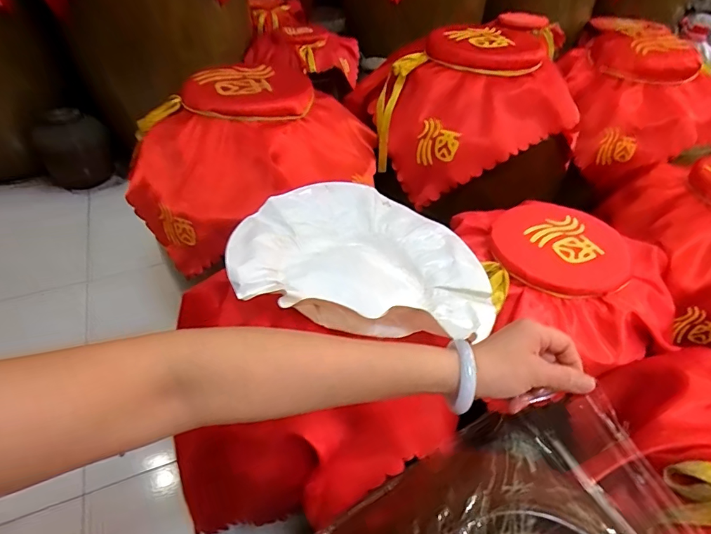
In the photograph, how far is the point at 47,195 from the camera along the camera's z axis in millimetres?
1392

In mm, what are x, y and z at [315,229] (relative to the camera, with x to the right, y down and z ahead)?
(-59, -55, 659)

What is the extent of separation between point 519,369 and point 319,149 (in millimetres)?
510

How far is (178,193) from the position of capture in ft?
2.271

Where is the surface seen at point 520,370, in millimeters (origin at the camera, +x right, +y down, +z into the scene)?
(131, 82, 353)

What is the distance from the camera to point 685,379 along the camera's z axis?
50.3cm

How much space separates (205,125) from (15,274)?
0.948 meters

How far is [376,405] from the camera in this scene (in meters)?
0.477

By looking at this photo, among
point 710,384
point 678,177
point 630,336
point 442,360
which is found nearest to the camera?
point 442,360

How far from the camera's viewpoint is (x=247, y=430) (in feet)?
1.563

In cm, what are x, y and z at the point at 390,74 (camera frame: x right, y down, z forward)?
(6.4, -35.3, 82.0)

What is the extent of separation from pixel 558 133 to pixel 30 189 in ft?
4.952

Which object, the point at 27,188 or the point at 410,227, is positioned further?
the point at 27,188

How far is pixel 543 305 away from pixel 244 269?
0.396m

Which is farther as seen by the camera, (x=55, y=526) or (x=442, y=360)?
(x=55, y=526)

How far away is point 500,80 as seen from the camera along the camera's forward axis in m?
0.758

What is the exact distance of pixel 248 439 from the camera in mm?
485

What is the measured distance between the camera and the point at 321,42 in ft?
4.587

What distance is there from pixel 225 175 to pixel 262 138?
80 millimetres

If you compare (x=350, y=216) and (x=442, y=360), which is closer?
(x=442, y=360)

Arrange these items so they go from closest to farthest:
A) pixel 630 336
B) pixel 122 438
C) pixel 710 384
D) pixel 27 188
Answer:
pixel 122 438, pixel 710 384, pixel 630 336, pixel 27 188

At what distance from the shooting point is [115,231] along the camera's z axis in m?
1.254

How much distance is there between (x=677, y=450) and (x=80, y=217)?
1.506 m
